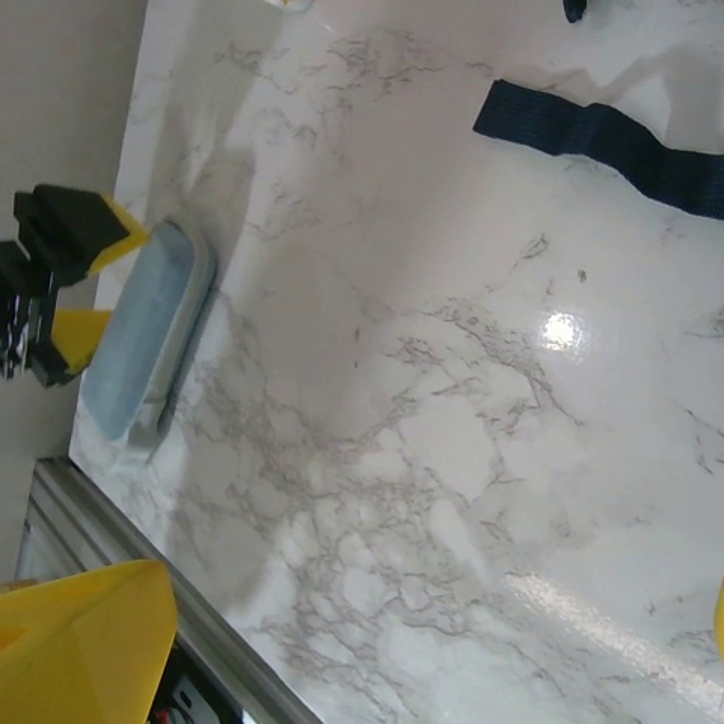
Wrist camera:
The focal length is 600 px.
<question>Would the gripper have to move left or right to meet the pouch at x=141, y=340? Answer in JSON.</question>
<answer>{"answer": "left"}</answer>
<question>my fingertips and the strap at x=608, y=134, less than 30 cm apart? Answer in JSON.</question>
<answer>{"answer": true}</answer>
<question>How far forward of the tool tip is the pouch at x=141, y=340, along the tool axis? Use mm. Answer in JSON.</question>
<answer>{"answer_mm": 325}</answer>
